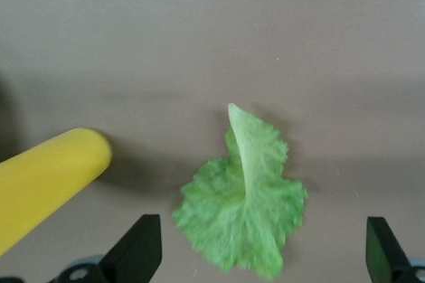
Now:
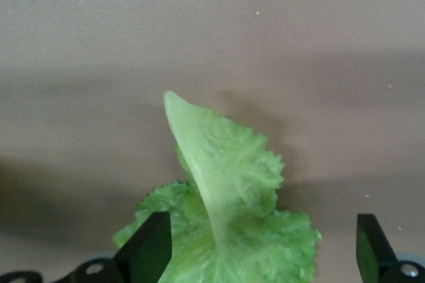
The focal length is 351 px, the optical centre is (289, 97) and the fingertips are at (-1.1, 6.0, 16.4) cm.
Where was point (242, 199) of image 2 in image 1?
[263, 167]
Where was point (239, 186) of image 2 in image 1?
[262, 159]
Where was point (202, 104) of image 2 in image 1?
[246, 110]
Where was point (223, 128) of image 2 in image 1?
[257, 125]
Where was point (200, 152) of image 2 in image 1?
[244, 137]
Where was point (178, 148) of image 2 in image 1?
[232, 135]
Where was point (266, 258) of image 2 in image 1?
[273, 208]
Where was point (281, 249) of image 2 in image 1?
[283, 203]
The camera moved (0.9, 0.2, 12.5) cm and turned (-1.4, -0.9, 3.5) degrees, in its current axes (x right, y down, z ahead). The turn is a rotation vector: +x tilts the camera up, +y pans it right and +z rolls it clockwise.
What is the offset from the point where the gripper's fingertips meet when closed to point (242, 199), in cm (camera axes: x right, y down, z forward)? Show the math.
Match in image 1: (263, 167)
Lens distortion: small
With the camera's turn undone = (263, 167) rotated by (1.4, 0.9, -3.5) degrees = (273, 159)
Shift in y = 159 - 199 = -40 px
Pixels from centre = 159 - 97 = 62 px
Depth = (focal length · move down - pixels from centre · move ahead) / shift = (351 · 0.2 - 62 · 12.5) / (-40) = (70.2 - 775) / (-40) = -704.8 / (-40) = 17.6 cm
Right of the camera = (x - centre x) · depth / focal length = (242 - 289) · 17.6 / 351 = -2.4 cm
Down from the camera = (y - centre y) · depth / focal length = (199 - 97) · 17.6 / 351 = 5.1 cm
Offset = (right, down, depth) - fingertips = (-2.4, 5.1, 17.6) - (-1.1, 6.0, 16.4) = (-1.3, -0.9, 1.2) cm
Between the fingers? maybe
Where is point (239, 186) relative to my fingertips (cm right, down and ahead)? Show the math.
Match in image 1: (262, 159)
Lens distortion: small
With the camera's turn undone = (262, 159) rotated by (1.4, 0.9, -3.5) degrees = (271, 151)
Shift in y = 151 - 186 = -35 px
Pixels from centre = 151 - 97 = 54 px
Depth = (focal length · move down - pixels from centre · move ahead) / shift = (351 · 0.2 - 54 · 12.5) / (-35) = (70.2 - 675) / (-35) = -604.8 / (-35) = 17.3 cm
Right of the camera = (x - centre x) · depth / focal length = (239 - 289) · 17.3 / 351 = -2.5 cm
Down from the camera = (y - centre y) · depth / focal length = (186 - 97) · 17.3 / 351 = 4.4 cm
Offset = (right, down, depth) - fingertips = (-2.5, 4.4, 17.3) - (-1.1, 6.0, 16.4) = (-1.4, -1.6, 0.9) cm
Between the fingers? maybe
